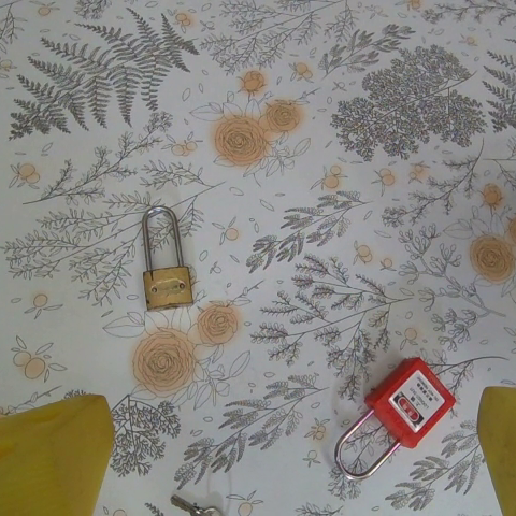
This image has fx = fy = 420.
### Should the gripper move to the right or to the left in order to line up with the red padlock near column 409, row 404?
Right.

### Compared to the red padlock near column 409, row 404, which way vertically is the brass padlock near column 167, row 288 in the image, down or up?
Up.

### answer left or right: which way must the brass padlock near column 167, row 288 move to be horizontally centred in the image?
Right.

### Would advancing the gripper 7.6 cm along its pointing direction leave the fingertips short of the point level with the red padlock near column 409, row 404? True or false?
True.

